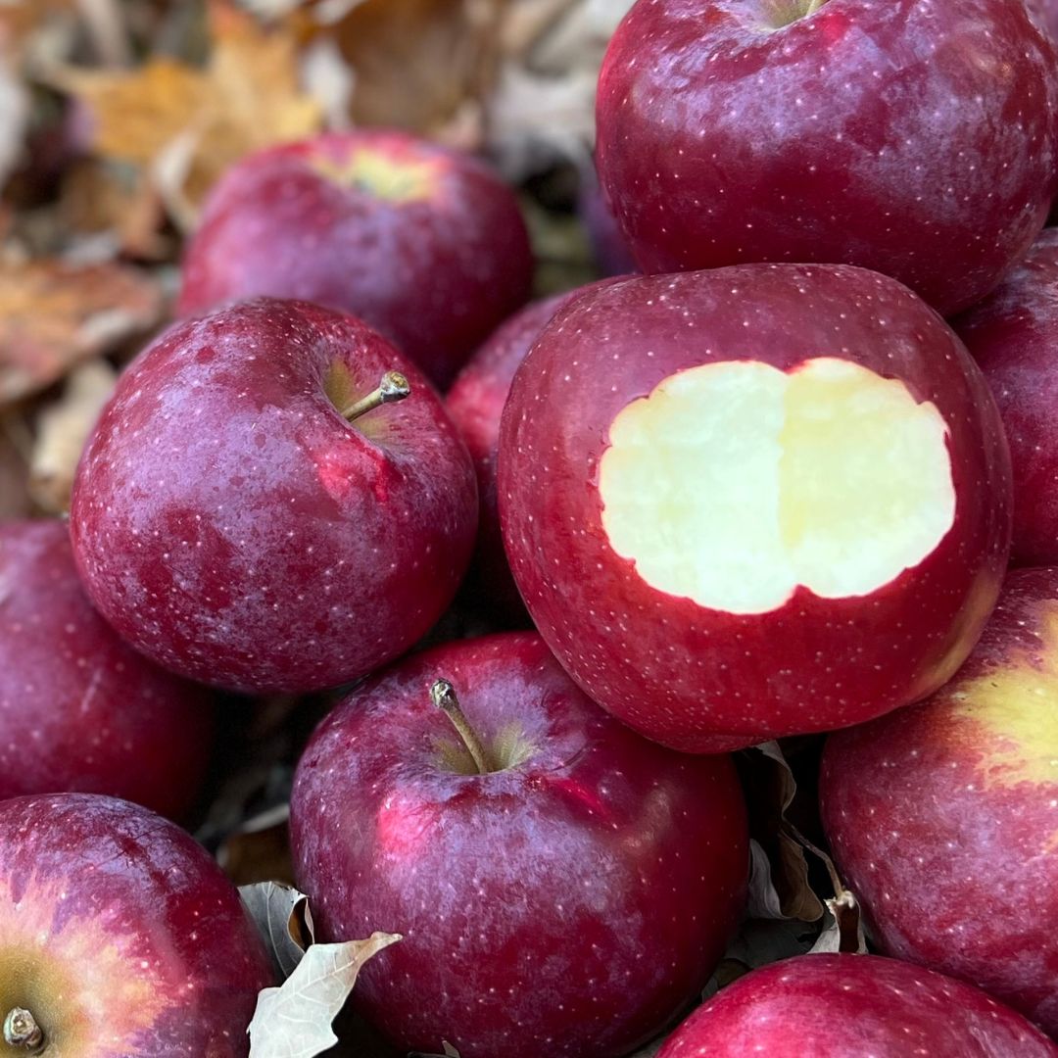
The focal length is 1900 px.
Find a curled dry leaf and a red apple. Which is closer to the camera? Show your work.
Curled dry leaf: at (777, 837), depth ≈ 34.1 cm
Red apple: at (752, 502), depth ≈ 28.7 cm
Compare the depths: 28.7 < 34.1
Answer: red apple
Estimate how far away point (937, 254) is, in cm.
31.9
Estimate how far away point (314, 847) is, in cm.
32.7
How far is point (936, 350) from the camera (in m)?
0.294
